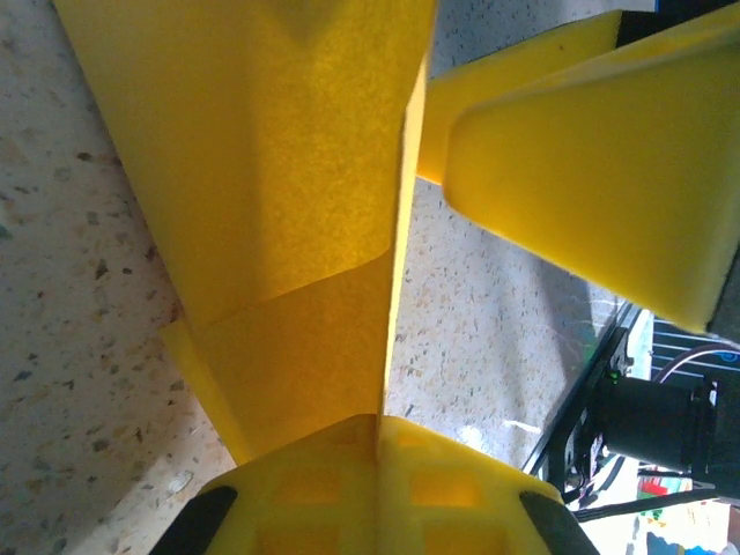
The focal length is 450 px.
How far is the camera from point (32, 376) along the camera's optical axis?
73mm

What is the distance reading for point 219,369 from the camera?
9.2 cm

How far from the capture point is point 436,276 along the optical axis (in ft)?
0.549

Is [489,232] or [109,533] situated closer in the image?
[109,533]

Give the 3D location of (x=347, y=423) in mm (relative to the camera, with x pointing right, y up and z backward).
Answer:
(-4, -28, -85)

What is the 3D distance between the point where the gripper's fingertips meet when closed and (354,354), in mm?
20

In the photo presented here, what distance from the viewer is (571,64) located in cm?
10.7

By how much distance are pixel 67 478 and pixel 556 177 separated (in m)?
0.093

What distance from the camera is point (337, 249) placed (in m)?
0.100

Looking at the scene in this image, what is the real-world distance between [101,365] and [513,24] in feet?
0.690

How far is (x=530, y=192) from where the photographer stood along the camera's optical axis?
2.44 inches

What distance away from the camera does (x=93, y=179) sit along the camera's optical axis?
0.253 feet

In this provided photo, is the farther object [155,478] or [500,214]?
[155,478]

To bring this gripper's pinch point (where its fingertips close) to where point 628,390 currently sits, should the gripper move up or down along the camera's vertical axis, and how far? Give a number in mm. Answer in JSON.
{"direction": "down", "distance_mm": 53}

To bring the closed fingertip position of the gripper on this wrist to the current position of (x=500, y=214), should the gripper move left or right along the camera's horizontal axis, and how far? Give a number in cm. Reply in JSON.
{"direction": "right", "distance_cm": 1.8}

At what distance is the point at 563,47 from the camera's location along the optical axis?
0.106 m

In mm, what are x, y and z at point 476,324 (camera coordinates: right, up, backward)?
(47, -21, -198)

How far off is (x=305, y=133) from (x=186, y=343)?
4.9 centimetres

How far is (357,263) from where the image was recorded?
0.334 ft

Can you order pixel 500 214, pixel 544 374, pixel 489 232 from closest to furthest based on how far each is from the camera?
pixel 500 214 < pixel 489 232 < pixel 544 374

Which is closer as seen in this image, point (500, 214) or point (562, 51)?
point (500, 214)

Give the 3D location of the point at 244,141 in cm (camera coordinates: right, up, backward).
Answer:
(-2.4, 2.6, -8.6)

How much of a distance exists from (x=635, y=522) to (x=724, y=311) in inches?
30.12

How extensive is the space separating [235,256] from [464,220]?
0.368 feet

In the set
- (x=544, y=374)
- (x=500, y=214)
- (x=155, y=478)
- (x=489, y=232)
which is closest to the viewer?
(x=500, y=214)

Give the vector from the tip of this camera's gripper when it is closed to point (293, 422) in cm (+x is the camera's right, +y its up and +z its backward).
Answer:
(-1.9, 0.1, -0.9)

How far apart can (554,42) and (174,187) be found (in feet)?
0.301
